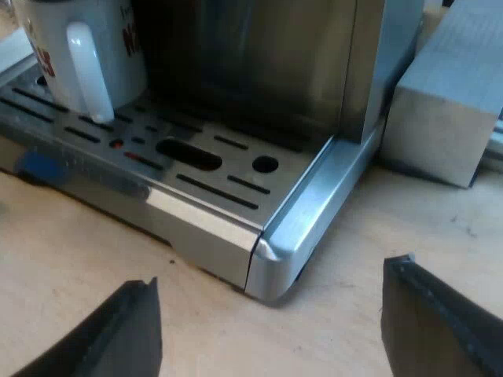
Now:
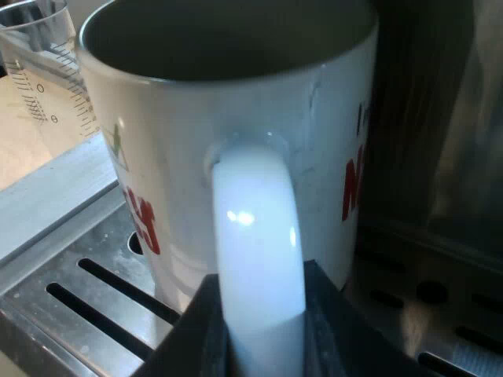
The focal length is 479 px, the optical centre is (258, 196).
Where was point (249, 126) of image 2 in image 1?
[73, 14]
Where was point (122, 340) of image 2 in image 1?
[35, 116]
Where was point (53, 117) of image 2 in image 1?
out of view
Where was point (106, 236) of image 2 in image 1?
[24, 79]
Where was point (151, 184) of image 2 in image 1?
[41, 37]
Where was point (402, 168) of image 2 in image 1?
[161, 42]
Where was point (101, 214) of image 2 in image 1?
[21, 70]
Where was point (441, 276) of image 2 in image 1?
[179, 91]
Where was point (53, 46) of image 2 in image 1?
out of view
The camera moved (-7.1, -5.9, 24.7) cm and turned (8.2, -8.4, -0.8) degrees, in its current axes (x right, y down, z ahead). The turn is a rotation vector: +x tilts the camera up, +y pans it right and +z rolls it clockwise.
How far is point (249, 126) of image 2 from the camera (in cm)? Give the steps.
Match in image 1: (73, 14)
Lens distortion: small
Without the rotation = (73, 14) rotated by (-8.2, 8.4, 0.8) degrees = (158, 93)
Parallax in x = 158 - 249 = -91 px
Pixels from centre = 158 - 258 = -100 px
Depth = (focal length × move right - pixels from centre × move ahead) / parallax = (479 × (-7.1) - (-100) × 24.7) / (-91) = (-3400.9 - (-2470)) / (-91) = -930.9 / (-91) = 10.2 cm
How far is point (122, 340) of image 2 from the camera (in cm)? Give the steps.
Match in image 1: (35, 116)
Lens distortion: small
Without the rotation = (35, 116) rotated by (-8.2, 8.4, 0.8) degrees = (118, 185)
Parallax in y = 185 - 340 = -155 px
Pixels from centre = 185 - 196 = -11 px
Depth = (focal length × move down - pixels from centre × move ahead) / parallax = (479 × (-5.9) - (-11) × 24.7) / (-155) = (-2826.1 - (-271.7)) / (-155) = -2554.4 / (-155) = 16.5 cm
